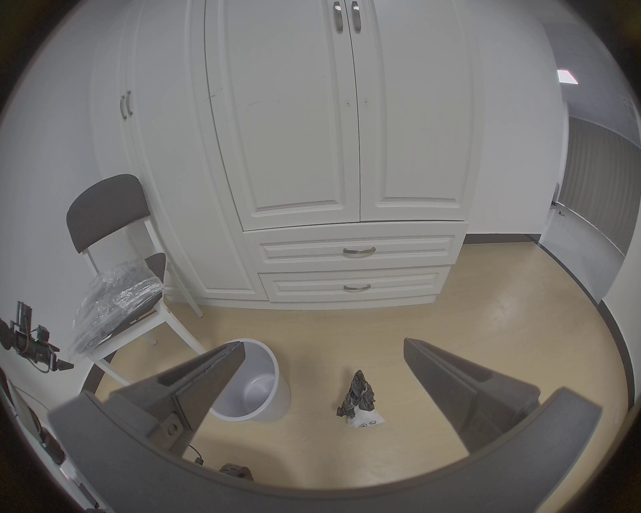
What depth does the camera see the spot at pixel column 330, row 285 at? It's roughly 27.4 inches from the lens.
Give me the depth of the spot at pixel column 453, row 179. Looks like 16.7 inches.
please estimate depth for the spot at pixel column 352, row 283 Somewhere near 26.8 inches.
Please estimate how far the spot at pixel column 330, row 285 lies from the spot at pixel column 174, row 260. That's roughly 29.7 inches.
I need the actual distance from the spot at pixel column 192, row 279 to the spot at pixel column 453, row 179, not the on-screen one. approx 45.8 inches
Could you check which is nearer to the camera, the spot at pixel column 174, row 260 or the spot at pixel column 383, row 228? the spot at pixel column 383, row 228
